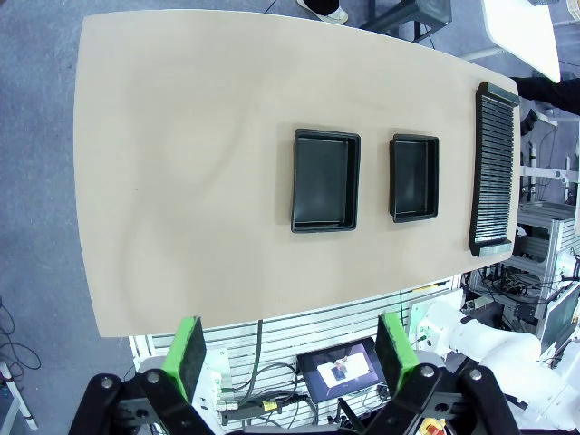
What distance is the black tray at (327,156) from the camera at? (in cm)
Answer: 62.7 cm
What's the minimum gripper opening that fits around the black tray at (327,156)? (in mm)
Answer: 127 mm
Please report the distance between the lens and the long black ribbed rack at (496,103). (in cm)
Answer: 75.9 cm
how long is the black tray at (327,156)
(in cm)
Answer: 18.9 cm
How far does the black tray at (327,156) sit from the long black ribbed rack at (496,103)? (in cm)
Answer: 57.0 cm
